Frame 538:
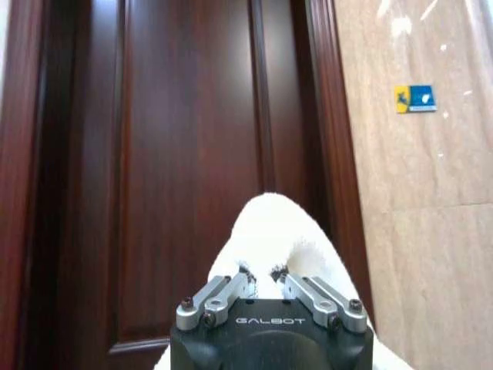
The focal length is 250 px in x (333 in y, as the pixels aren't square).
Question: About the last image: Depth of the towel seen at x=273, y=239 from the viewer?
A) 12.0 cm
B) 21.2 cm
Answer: B

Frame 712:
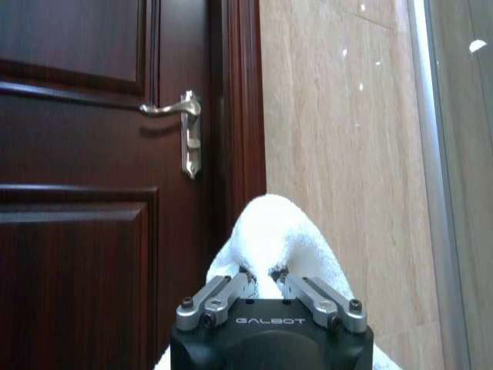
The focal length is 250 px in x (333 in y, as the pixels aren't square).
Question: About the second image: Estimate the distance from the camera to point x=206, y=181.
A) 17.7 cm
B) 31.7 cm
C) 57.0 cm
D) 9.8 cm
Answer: C

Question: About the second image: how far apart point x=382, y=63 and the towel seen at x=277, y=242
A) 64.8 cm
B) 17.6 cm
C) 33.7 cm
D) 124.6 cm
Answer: A

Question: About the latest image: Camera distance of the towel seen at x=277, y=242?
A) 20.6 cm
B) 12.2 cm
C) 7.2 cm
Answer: A

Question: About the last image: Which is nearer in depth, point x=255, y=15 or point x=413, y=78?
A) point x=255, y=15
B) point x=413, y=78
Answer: A

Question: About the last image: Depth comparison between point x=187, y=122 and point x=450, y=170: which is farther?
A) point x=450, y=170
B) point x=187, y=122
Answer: A

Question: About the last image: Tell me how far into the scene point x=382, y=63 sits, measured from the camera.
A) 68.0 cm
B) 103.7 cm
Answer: A

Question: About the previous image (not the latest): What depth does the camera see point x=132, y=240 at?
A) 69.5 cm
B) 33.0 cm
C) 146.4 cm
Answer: A

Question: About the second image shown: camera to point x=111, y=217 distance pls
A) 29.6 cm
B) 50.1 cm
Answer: B

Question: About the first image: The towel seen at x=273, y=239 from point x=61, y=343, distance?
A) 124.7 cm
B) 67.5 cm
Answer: B

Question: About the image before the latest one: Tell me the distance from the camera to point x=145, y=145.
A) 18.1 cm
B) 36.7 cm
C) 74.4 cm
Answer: C

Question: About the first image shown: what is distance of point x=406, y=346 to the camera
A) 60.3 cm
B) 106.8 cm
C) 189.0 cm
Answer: A

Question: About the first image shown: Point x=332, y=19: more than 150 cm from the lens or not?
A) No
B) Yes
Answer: A

